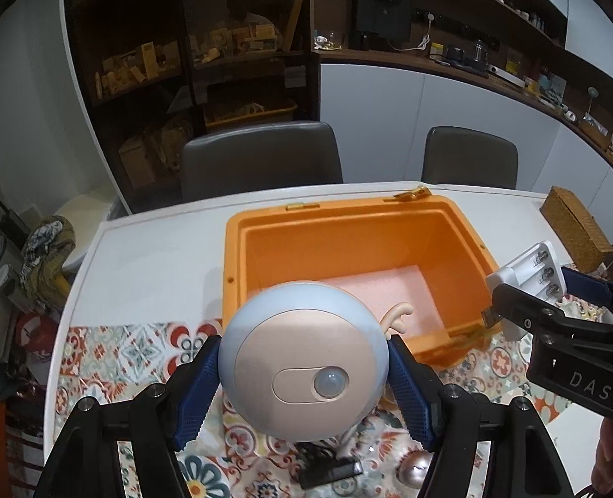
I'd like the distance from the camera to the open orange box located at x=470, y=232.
27.9 cm
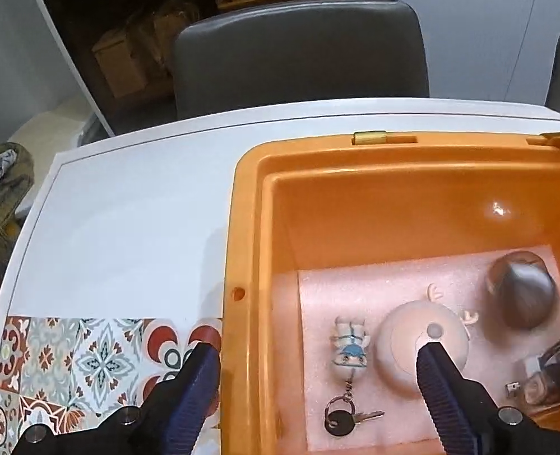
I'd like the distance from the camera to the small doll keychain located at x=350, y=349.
23.5 cm
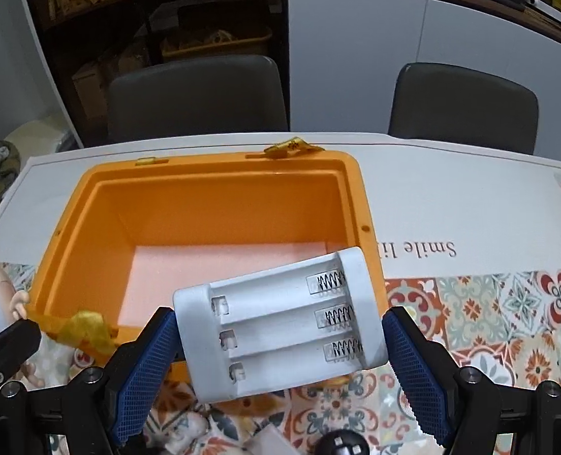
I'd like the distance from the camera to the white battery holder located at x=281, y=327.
11.5 cm
